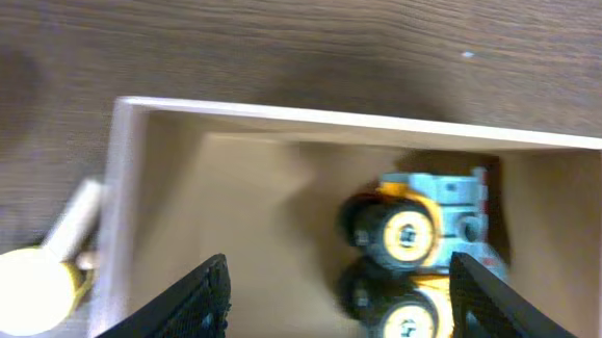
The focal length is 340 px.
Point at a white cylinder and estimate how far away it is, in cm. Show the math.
Pixel: (75, 224)
Endpoints: (55, 256), (100, 183)
Size in the image = √((100 - 55)² + (256 - 183)²) = 86 px
Real size ≈ 5.1 cm
Depth = focal length × real size / size in the image = 340 × 5.1 / 86 = 20.2 cm
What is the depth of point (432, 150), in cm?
22.2
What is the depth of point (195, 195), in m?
0.21
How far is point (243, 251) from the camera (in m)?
0.21
